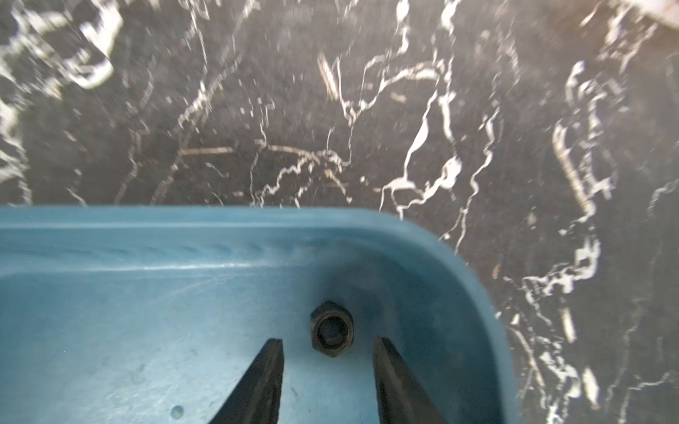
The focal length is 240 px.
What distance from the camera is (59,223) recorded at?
2.46 inches

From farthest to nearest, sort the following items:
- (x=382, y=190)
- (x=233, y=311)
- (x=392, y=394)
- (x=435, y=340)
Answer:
(x=382, y=190), (x=233, y=311), (x=435, y=340), (x=392, y=394)

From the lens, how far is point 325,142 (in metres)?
0.145

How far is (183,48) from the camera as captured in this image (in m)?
0.141

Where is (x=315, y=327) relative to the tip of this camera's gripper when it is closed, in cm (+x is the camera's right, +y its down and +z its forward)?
(-0.8, 0.2, 2.3)

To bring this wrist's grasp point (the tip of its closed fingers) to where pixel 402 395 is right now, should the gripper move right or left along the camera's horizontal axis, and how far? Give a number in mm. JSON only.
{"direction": "right", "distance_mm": 21}

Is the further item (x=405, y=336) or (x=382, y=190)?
(x=382, y=190)

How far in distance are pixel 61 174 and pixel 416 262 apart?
0.179 meters

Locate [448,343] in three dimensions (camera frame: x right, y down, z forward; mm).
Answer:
(46, 47, 92)

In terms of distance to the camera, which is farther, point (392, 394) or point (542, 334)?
point (542, 334)

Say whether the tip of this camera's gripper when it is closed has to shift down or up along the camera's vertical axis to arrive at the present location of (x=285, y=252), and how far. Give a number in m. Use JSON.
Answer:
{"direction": "up", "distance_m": 0.032}

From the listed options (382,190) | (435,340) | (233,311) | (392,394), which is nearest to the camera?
(392,394)

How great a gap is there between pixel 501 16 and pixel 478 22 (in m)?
0.021

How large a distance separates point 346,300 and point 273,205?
0.211ft

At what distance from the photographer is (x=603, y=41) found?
185mm

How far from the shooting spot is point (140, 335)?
0.377 feet

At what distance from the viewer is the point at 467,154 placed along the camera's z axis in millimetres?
157

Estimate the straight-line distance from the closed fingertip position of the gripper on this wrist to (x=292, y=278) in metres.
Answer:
0.042

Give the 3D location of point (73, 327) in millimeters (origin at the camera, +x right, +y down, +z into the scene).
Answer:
(-121, 49, 112)

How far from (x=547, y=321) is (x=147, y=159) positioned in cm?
25.3

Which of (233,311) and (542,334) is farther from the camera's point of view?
(542,334)

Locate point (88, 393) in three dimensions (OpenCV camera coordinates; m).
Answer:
(-0.111, 0.077, 0.109)

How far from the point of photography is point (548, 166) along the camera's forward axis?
0.537 feet

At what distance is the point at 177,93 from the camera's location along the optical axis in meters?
0.137

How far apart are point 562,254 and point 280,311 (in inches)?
7.23

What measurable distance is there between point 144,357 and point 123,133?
0.110 metres

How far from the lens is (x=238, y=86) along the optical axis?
0.143 meters
